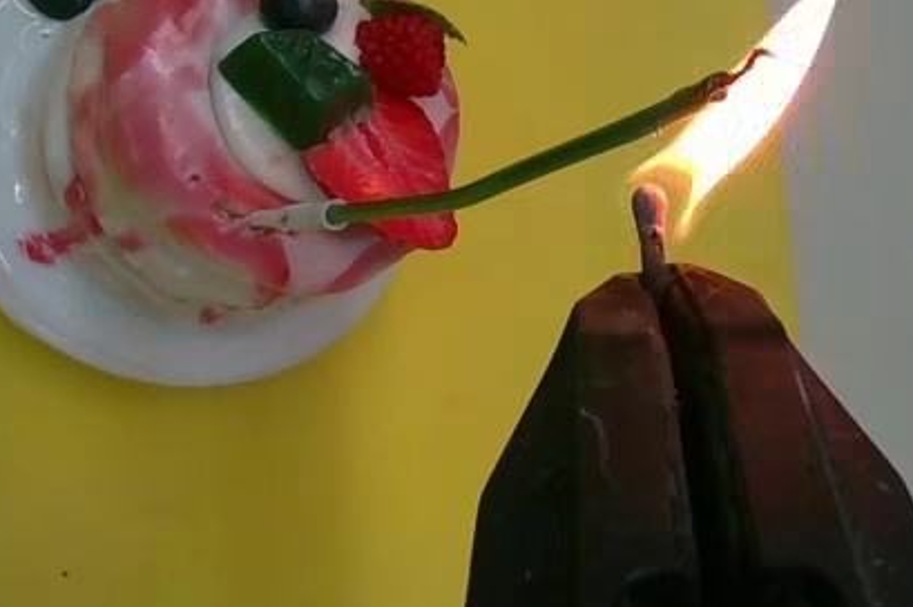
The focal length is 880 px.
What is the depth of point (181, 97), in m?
0.163
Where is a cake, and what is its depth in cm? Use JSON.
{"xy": [179, 132], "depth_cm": 16.2}
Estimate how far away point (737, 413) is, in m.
0.069
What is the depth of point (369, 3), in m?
0.181
